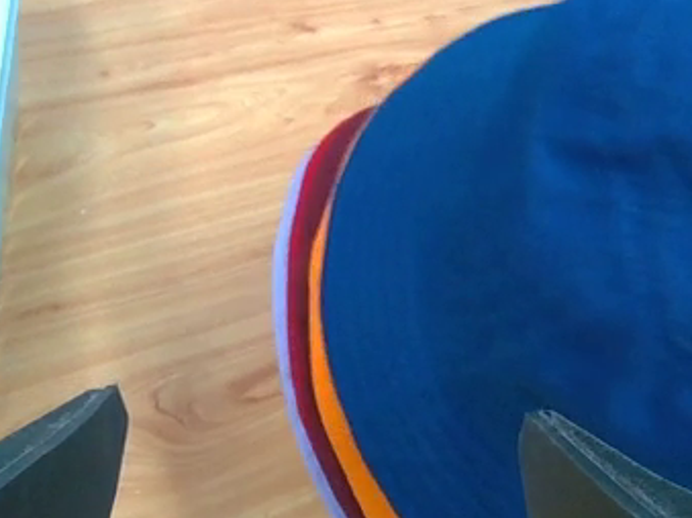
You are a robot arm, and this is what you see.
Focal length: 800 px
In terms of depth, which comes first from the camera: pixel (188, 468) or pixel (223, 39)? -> pixel (188, 468)
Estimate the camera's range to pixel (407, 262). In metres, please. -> 0.235 meters
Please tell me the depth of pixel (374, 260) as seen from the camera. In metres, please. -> 0.244 meters
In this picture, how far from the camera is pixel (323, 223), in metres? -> 0.275 meters
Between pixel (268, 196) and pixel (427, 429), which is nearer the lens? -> pixel (427, 429)
